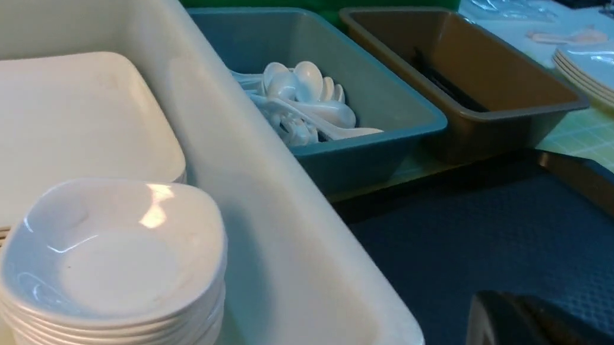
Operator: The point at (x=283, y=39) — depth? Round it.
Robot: About 29 in from the camera.
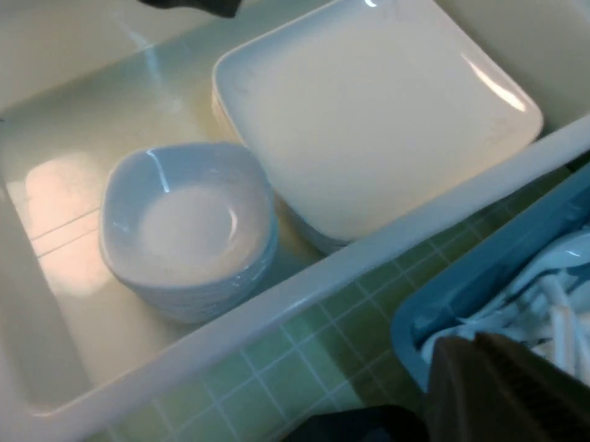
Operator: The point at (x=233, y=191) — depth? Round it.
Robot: About 17 in from the camera.
